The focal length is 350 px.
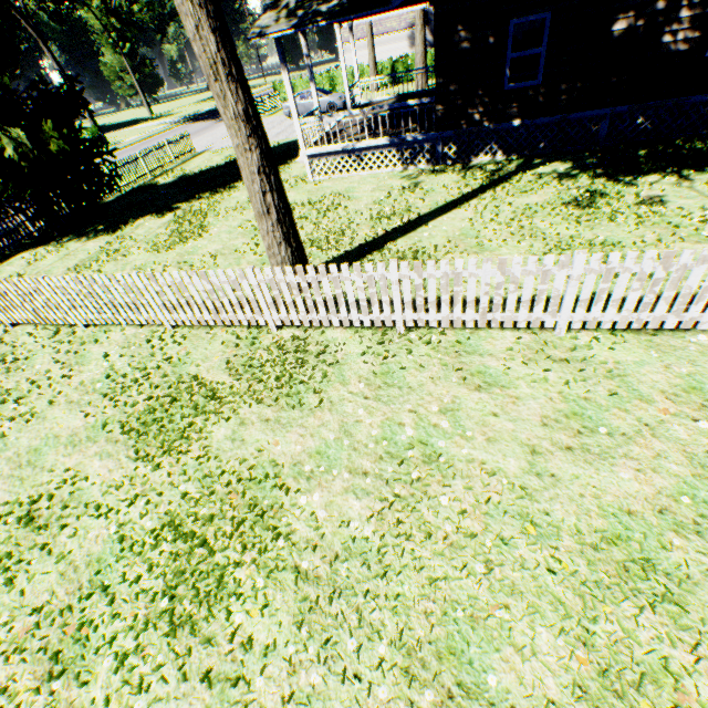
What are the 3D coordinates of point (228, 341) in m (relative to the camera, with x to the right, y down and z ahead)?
(-2.48, -0.25, 7.00)

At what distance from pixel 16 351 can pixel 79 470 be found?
515 cm

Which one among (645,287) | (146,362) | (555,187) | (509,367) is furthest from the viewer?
(555,187)

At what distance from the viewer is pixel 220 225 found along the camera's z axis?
12.2 metres

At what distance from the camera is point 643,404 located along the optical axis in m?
4.44

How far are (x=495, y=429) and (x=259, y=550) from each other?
315 cm

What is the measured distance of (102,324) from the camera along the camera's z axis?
8398 millimetres

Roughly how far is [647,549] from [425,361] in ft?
10.9

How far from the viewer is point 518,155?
39.5 feet

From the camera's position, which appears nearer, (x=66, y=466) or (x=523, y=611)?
(x=523, y=611)

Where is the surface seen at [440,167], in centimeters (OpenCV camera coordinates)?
(310, -665, 1263)

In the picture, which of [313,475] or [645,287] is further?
[645,287]

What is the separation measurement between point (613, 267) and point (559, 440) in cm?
241

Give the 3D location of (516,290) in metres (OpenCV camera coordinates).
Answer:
(2.38, -0.93, 5.19)

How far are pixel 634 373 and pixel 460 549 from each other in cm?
344

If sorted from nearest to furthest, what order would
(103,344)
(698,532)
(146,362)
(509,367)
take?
1. (698,532)
2. (509,367)
3. (146,362)
4. (103,344)

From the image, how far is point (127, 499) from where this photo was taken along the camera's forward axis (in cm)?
470

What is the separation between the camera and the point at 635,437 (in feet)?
13.6

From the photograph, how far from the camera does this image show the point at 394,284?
18.4 feet

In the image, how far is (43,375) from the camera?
724cm

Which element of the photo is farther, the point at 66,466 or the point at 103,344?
the point at 103,344

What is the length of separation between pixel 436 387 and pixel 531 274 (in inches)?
81.5

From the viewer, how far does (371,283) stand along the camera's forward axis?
5.68 metres
